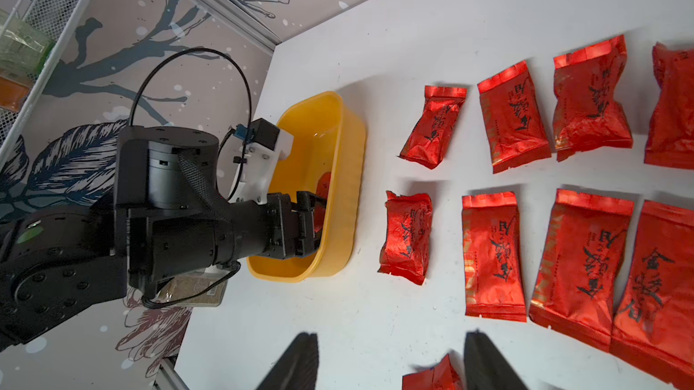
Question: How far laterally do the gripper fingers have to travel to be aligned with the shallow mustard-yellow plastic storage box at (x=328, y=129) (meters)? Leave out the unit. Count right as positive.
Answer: -0.102

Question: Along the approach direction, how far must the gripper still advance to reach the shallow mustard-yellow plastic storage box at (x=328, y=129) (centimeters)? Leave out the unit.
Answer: 42.1

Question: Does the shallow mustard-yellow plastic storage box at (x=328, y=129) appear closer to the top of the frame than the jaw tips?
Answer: yes

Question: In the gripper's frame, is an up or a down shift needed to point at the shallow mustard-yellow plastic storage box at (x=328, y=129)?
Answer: down

